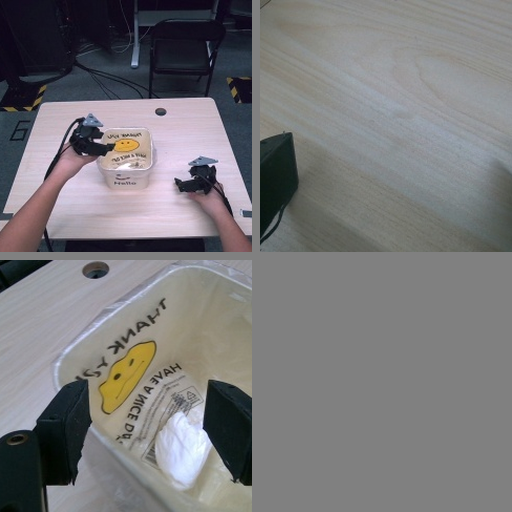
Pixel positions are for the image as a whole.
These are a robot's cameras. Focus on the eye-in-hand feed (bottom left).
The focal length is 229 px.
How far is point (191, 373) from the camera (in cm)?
29.1
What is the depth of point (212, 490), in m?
0.236
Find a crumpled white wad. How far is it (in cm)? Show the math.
Pixel: (182, 446)
Endpoints: (167, 477), (192, 424)
Apparent size = √((192 - 167)² + (477 - 424)²) = 59 px
Physical size ≈ 6.7 cm
Depth = focal length · physical size / apparent size = 229 · 6.7 / 59 = 26.0 cm
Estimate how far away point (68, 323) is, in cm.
35.6
